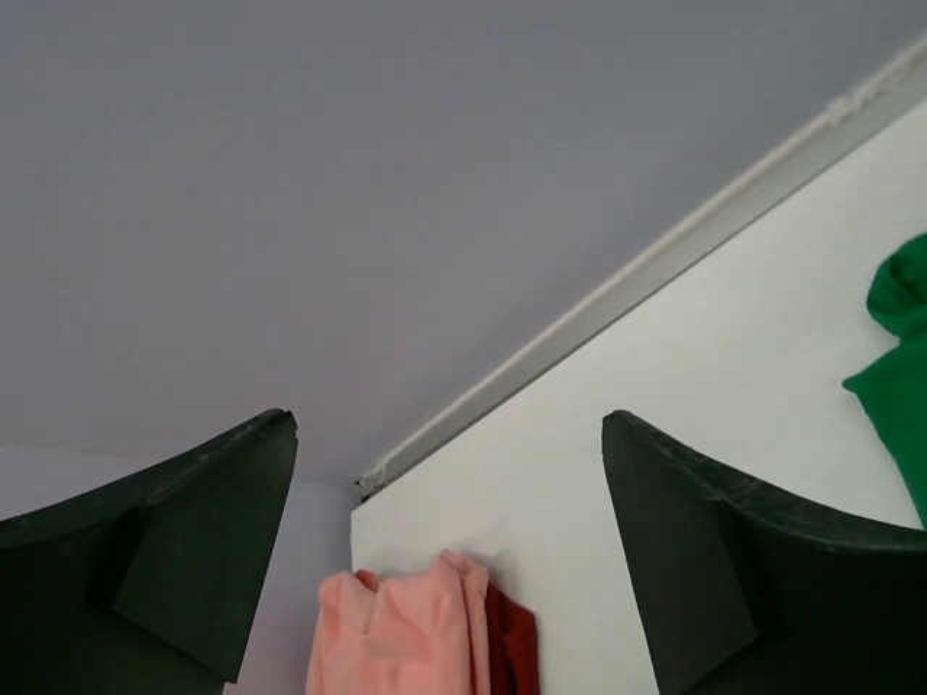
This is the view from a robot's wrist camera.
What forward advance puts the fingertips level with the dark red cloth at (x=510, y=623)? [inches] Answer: 0.9 in
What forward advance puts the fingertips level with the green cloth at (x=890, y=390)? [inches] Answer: 2.2 in
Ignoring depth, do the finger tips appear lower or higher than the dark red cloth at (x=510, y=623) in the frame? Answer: higher
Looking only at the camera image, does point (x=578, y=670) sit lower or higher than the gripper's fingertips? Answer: lower
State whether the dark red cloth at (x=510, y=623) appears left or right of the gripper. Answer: right
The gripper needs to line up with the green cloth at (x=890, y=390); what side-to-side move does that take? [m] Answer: 0.186 m to the right
